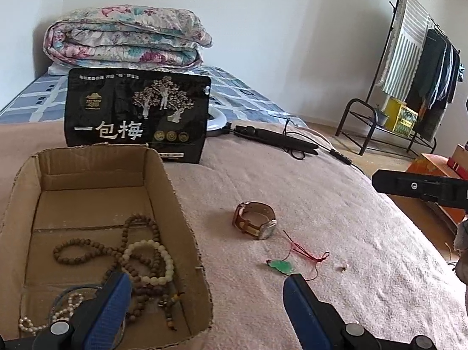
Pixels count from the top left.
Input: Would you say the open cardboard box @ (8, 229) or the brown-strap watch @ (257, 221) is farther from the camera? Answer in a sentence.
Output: Between the open cardboard box @ (8, 229) and the brown-strap watch @ (257, 221), the greater distance from the camera belongs to the brown-strap watch.
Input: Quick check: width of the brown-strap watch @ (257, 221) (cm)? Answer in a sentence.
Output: Measured across, the brown-strap watch @ (257, 221) comes to 5.9 centimeters.
